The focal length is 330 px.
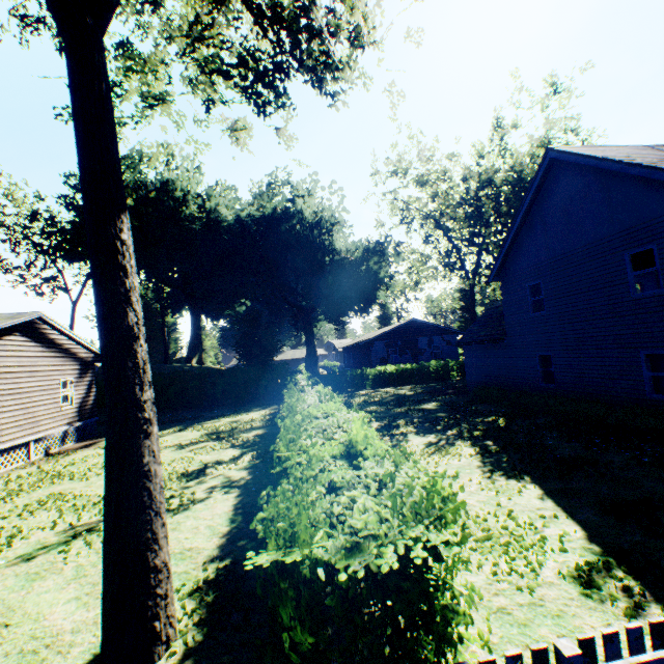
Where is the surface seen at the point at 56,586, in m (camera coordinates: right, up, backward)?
(-4.65, -4.30, -5.60)

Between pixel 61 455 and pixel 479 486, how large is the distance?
17298mm

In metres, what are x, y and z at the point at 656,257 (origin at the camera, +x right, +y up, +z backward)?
(10.63, 2.43, -10.88)

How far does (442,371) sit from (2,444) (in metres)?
30.5

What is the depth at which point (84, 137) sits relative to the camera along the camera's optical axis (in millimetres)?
4445

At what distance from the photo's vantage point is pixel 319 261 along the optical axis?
3722 centimetres

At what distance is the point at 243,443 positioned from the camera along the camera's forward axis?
14398mm

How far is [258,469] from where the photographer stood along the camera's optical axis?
10.7 meters

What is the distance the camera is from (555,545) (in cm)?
545

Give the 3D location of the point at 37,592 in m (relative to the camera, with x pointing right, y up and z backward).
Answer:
(-4.86, -4.31, -5.48)

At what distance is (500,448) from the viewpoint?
34.0 feet

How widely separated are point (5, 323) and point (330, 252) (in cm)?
2904

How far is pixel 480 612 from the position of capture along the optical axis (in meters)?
4.24

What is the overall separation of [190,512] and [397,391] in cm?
2085

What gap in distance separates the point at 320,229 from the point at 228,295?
17141mm

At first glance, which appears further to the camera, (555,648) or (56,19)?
(56,19)

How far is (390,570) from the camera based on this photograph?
6.79ft

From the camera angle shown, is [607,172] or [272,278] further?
[272,278]

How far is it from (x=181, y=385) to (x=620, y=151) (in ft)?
106

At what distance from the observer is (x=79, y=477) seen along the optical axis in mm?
11508

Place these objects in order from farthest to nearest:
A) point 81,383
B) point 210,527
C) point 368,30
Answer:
point 81,383 → point 368,30 → point 210,527

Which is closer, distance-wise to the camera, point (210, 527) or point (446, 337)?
point (210, 527)

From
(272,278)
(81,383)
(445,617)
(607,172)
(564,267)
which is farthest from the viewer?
(272,278)
